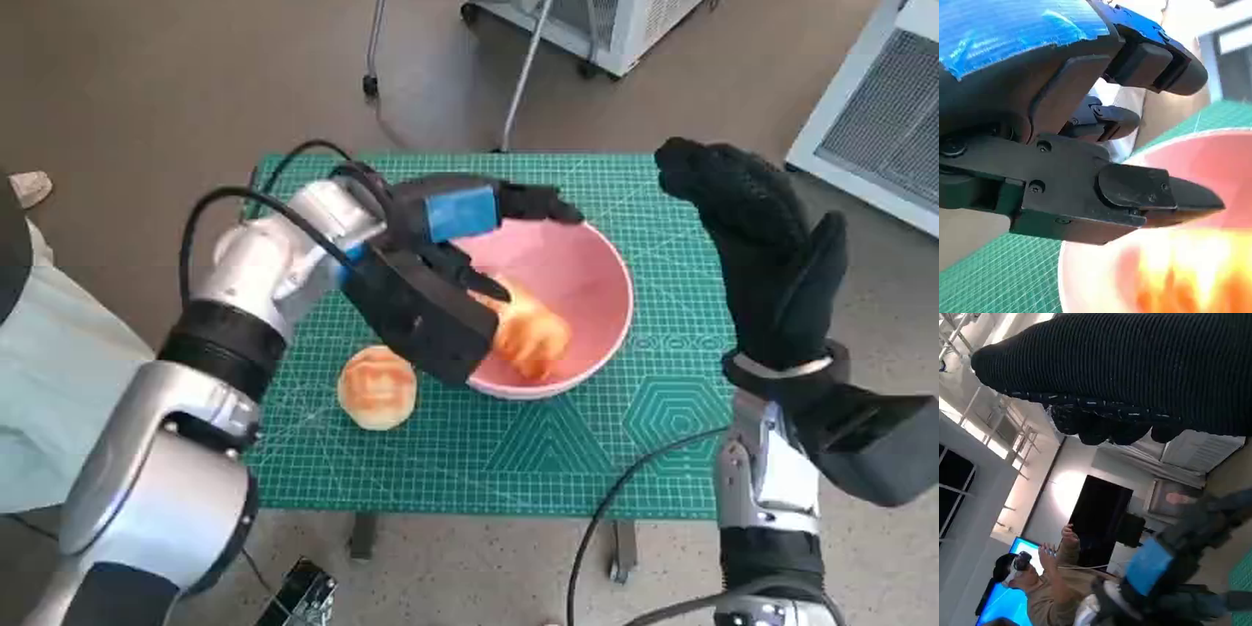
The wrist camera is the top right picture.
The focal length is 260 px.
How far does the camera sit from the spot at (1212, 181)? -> The spot at (1212, 181) sits about 24.0 cm away.
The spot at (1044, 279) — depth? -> Somewhere near 29.3 cm.
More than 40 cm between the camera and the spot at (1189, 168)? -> no
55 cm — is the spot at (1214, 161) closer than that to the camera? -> yes
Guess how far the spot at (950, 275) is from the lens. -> Approximately 37.1 cm.
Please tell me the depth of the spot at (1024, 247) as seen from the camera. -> Looks like 35.5 cm.
